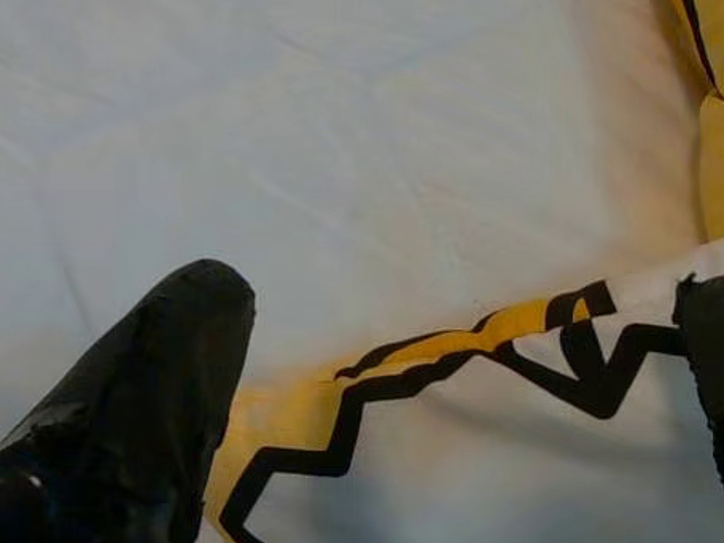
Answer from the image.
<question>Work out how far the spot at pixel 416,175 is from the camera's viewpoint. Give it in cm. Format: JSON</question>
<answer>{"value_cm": 19.4}</answer>
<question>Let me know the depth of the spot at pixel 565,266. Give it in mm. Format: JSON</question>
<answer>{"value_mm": 179}</answer>
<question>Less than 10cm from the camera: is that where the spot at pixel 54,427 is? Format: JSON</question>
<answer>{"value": true}</answer>
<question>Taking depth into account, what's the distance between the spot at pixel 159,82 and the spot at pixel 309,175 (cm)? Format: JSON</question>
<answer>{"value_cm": 6.2}</answer>
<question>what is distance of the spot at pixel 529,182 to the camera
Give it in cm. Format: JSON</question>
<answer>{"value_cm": 19.0}</answer>
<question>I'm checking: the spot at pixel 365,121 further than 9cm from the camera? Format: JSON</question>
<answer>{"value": true}</answer>
